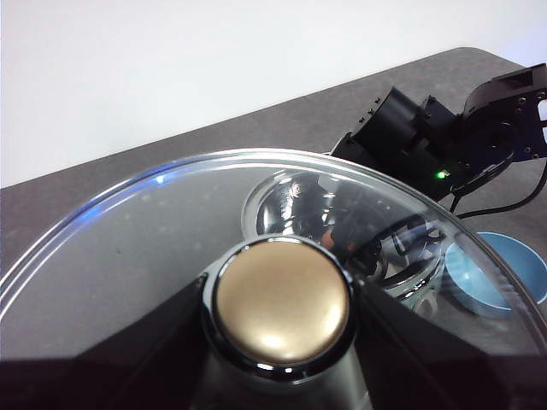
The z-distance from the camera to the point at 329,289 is 10 cm.
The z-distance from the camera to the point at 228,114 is 92 cm.
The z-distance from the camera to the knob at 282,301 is 10 cm.
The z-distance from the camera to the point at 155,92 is 81 cm.
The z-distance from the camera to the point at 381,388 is 10 cm.
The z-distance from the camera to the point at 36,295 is 16 cm.
